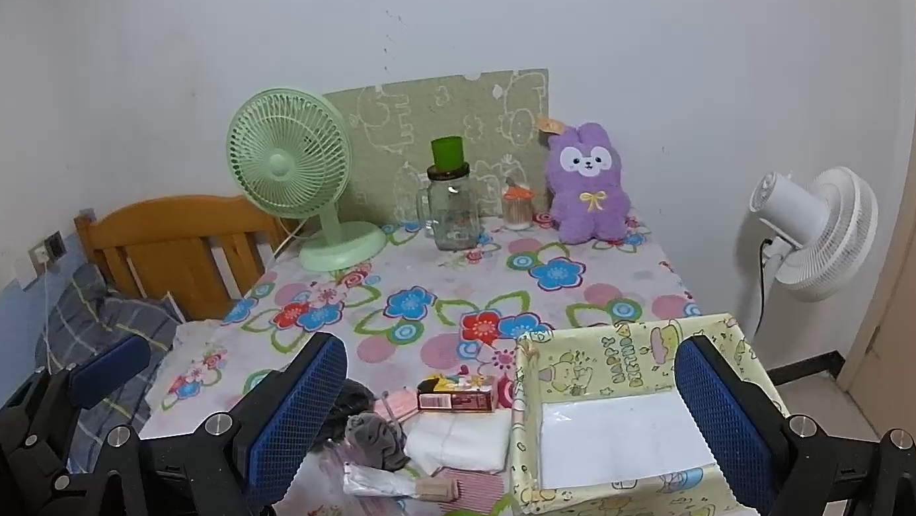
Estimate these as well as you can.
Does a tool sliding straight from the green desk fan to the purple plush rabbit move toward the image's left edge?
no
Loading items starting from the right side of the image, is the green desk fan loaded after or before the purple plush rabbit?
after
